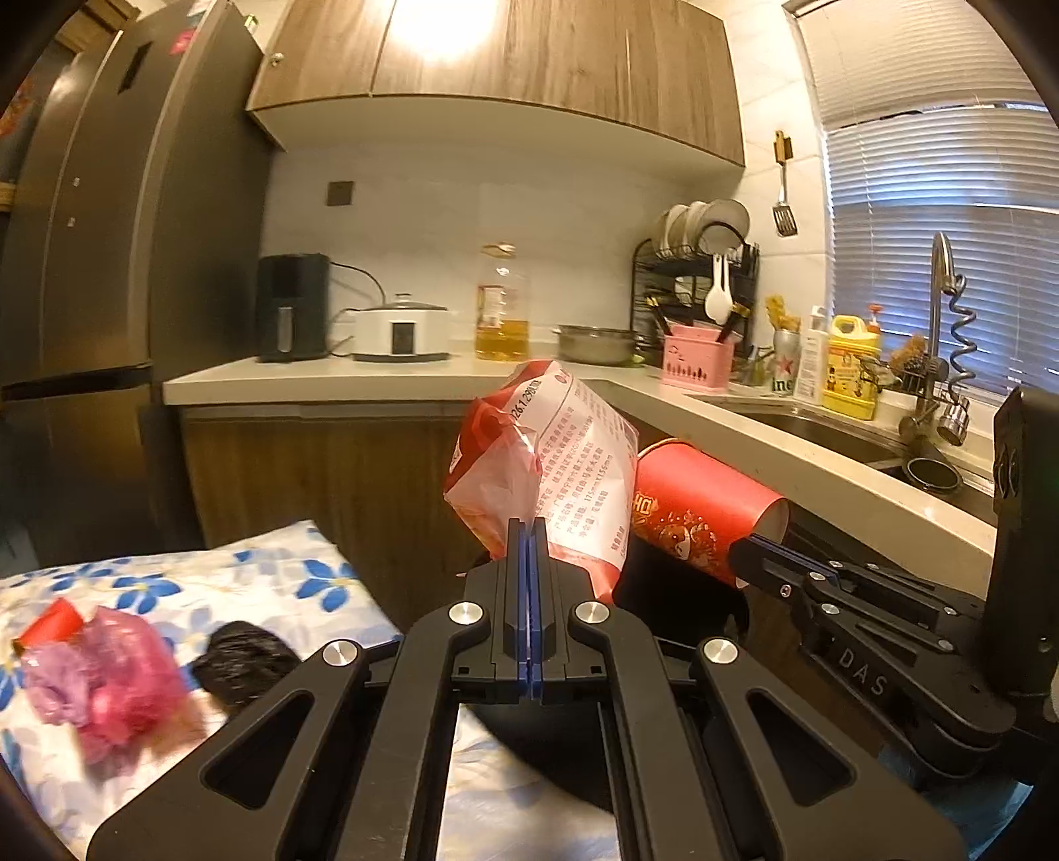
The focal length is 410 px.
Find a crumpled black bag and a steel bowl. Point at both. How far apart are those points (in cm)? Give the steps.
Crumpled black bag: pixel (245, 663), depth ≈ 18.3 cm
Steel bowl: pixel (596, 342), depth ≈ 116.8 cm
Gap across the image ≈ 56.3 cm
Depth gap = 116.8 - 18.3 = 98.5 cm
Straight-line distance = √(gap across the image² + depth gap²) = √(56.3² + 98.5²) = 113.5 cm
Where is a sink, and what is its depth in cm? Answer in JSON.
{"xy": [841, 431], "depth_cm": 67.4}
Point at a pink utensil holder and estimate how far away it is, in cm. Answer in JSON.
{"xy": [699, 358], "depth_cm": 79.8}
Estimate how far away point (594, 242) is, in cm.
131.9
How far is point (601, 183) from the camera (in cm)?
126.1
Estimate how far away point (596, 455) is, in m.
0.16
